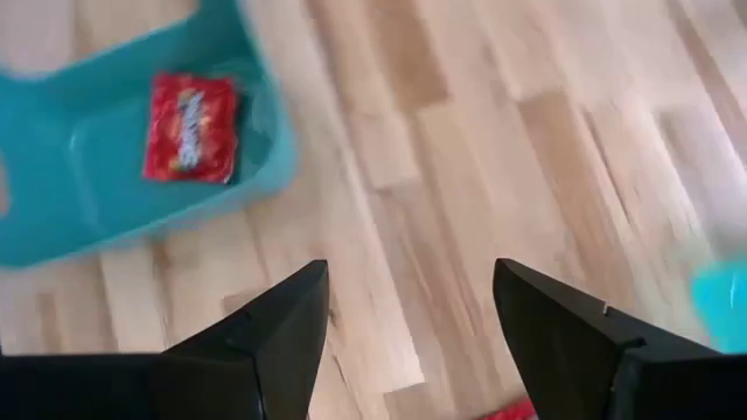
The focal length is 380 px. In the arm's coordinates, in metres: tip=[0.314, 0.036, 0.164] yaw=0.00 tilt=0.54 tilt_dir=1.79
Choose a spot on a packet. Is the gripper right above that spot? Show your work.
Packet: pixel (190, 126)
Where the gripper would land: (426, 274)
Offset right in the picture ≈ -0.179 m
Offset up in the picture ≈ 0.112 m
Picture right, in the arm's axes = (cos(yaw), sin(yaw)) = (cos(0.00), sin(0.00)) = (1.000, 0.000)
Picture up, in the arm's axes = (-sin(yaw), cos(yaw)) = (0.000, 1.000)
Move = offset right × picture right + offset up × picture up = -0.179 × (1.000, 0.000) + 0.112 × (0.000, 1.000) = (-0.179, 0.112) m
Target = tip + move = (0.314, 0.036) + (-0.179, 0.112) = (0.135, 0.148) m
Distance to move = √((-0.179)² + 0.112²) = 0.211 m
Lined up (within 0.02 m)? 0.211 ≥ 0.02, so no
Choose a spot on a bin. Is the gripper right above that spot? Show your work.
Bin: pixel (70, 222)
Where the gripper would land: (426, 274)
Offset right in the picture ≈ -0.272 m
Offset up in the picture ≈ 0.038 m
Picture right, in the arm's axes = (cos(yaw), sin(yaw)) = (cos(0.00), sin(0.00)) = (1.000, 0.000)
Picture up, in the arm's axes = (-sin(yaw), cos(yaw)) = (0.000, 1.000)
Move = offset right × picture right + offset up × picture up = -0.272 × (1.000, 0.000) + 0.038 × (0.000, 1.000) = (-0.272, 0.038) m
Target = tip + move = (0.314, 0.036) + (-0.272, 0.038) = (0.042, 0.074) m
Distance to move = √((-0.272)² + 0.038²) = 0.275 m
Lined up (within 0.02 m)? 0.275 ≥ 0.02, so no
